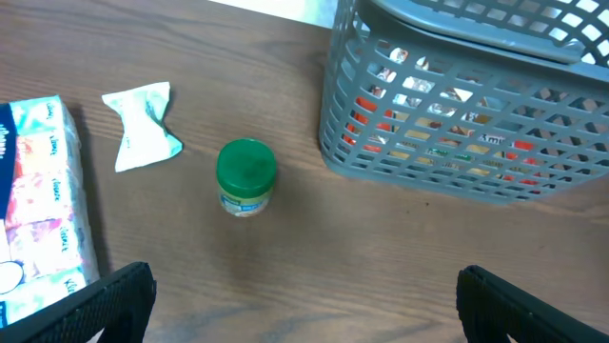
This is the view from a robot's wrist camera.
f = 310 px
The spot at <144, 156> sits 38.3 centimetres from the camera.
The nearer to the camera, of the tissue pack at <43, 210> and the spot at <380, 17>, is the spot at <380, 17>.
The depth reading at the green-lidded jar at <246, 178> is 33.2 centimetres.
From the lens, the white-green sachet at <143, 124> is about 37.7 centimetres away.
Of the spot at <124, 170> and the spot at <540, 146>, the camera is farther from the spot at <124, 170>.
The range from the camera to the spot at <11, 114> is 33.9 centimetres.
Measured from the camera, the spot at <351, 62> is 28.2 centimetres away.
